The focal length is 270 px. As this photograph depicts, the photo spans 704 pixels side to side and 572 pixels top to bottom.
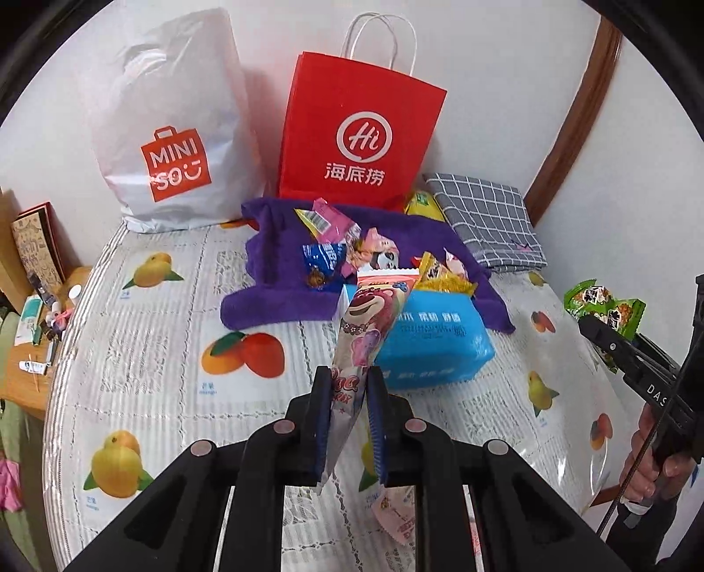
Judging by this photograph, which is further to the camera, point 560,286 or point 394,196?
point 560,286

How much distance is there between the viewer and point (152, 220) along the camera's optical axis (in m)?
0.318

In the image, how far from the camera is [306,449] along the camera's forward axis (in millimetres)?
69

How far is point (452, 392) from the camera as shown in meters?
0.272

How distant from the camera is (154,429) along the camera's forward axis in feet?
0.563

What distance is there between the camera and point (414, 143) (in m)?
0.366

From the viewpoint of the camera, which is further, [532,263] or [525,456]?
[532,263]

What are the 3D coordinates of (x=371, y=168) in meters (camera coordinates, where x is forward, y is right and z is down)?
(0.388, 0.038, -0.216)

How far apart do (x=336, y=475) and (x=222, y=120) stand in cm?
39.5

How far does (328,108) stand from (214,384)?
36.4cm

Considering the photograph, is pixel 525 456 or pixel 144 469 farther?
pixel 525 456

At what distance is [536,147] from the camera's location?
1.636ft

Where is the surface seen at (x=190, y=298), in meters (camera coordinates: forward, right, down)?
(0.273, -0.179, -0.008)

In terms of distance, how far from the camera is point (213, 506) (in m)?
0.048

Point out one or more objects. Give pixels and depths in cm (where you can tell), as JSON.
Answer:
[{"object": "purple towel", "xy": [273, 281]}, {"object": "blue tissue pack", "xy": [435, 343], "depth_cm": 23.6}, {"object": "white Miniso bag", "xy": [172, 128], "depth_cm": 22.4}, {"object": "folded grey checked cloth", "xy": [484, 219], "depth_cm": 51.7}, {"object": "yellow packet", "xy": [422, 204], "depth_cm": 47.9}, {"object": "red paper bag", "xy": [361, 131], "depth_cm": 33.5}]

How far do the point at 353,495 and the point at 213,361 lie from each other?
0.175m

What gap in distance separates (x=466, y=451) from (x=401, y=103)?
0.419 meters

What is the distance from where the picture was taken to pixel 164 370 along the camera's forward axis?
21.0 centimetres
